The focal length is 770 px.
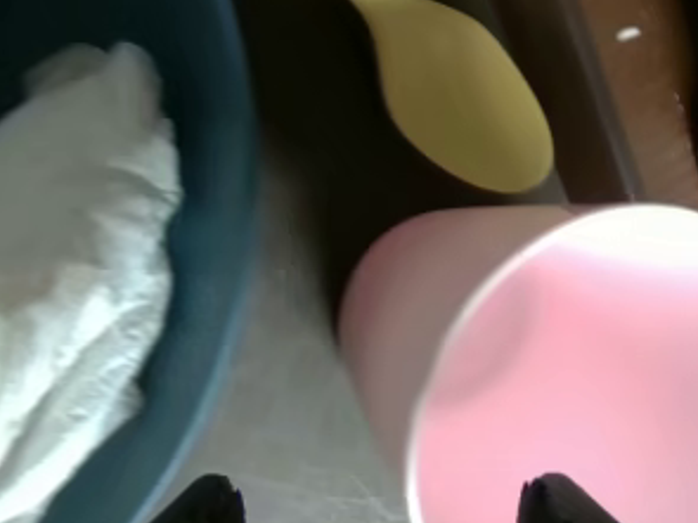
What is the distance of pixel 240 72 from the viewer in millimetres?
133

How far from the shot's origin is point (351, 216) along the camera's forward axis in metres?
0.193

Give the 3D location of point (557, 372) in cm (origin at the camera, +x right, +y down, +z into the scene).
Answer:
(5.0, 2.7, 18.5)

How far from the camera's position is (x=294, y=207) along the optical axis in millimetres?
189

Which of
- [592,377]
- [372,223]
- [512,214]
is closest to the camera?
[512,214]

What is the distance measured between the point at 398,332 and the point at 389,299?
0.051ft

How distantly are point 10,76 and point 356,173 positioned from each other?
8.0 centimetres

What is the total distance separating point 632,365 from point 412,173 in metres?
0.070

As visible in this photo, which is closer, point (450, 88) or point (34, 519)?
point (34, 519)

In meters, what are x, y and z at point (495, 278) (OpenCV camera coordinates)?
(0.022, 0.002, 0.114)

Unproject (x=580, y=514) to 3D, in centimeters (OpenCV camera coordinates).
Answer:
(2.4, 2.6, 7.9)

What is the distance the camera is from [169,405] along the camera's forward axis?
14.7 cm

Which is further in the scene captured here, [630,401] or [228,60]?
[630,401]

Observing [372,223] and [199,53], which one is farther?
[372,223]

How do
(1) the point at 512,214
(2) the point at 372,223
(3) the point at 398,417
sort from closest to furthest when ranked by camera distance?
(3) the point at 398,417 → (1) the point at 512,214 → (2) the point at 372,223

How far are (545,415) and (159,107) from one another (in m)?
0.111

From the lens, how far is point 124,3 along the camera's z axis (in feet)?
0.491

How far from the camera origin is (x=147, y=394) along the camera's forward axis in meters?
0.153

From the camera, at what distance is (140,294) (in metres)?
0.148

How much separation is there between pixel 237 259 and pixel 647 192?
131 millimetres

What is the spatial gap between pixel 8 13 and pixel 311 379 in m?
0.108

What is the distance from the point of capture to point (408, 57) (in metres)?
0.181

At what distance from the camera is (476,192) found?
0.199 m
